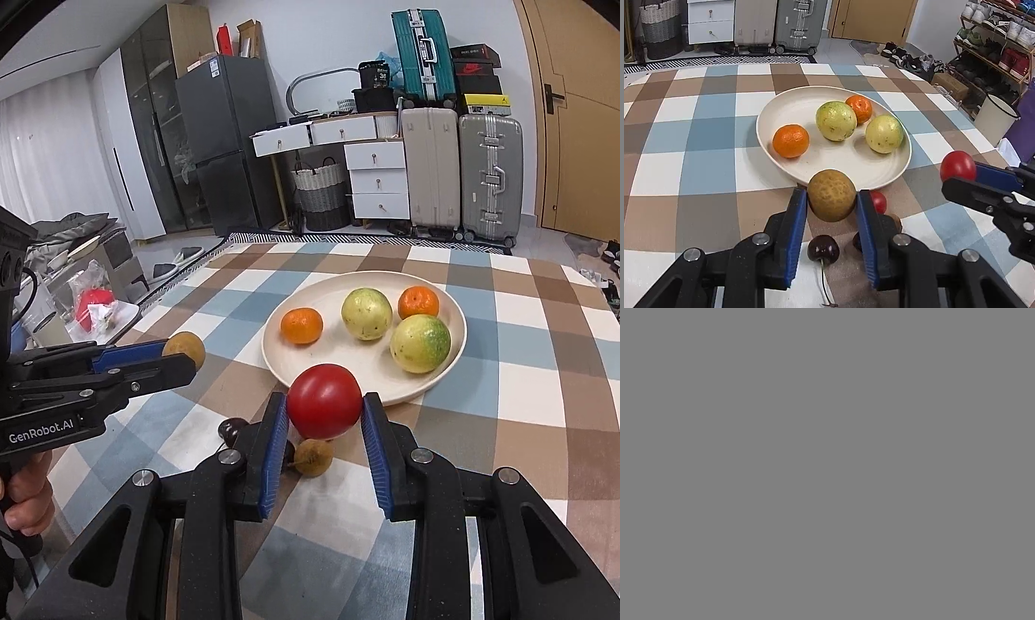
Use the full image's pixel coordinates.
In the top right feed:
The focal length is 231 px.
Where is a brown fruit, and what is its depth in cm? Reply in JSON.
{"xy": [831, 195], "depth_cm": 12.7}
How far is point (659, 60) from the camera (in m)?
1.47
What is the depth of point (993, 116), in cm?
122.3
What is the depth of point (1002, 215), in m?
0.11
